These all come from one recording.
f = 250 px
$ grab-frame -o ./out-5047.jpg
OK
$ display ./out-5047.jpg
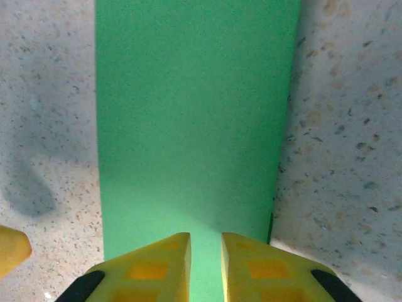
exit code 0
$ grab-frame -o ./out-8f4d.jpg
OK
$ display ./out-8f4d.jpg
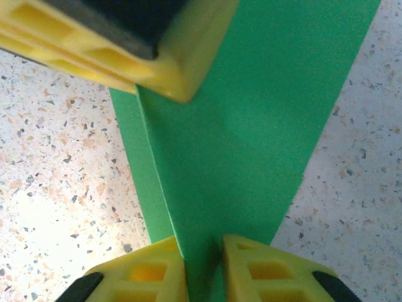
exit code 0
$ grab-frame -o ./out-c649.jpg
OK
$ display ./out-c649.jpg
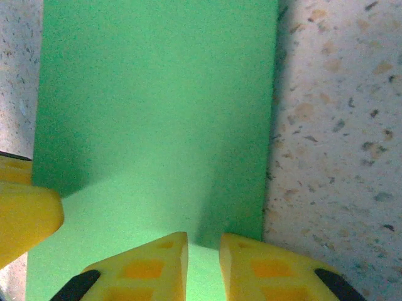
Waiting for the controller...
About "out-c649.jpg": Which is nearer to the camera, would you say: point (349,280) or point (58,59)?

point (349,280)

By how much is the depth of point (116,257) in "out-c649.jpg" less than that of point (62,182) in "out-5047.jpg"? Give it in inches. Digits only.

3.6

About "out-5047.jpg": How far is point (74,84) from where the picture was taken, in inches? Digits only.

5.4

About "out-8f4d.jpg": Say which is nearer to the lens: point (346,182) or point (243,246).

point (243,246)

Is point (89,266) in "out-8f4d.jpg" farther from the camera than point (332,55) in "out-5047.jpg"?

yes

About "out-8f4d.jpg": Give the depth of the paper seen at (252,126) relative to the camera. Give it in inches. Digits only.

4.1

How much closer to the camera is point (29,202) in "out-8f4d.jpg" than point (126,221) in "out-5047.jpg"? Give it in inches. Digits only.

1.4

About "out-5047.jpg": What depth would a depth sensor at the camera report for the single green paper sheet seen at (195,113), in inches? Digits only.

4.1

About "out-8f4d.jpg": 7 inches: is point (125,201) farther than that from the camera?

no

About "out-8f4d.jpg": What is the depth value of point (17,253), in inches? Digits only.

4.0

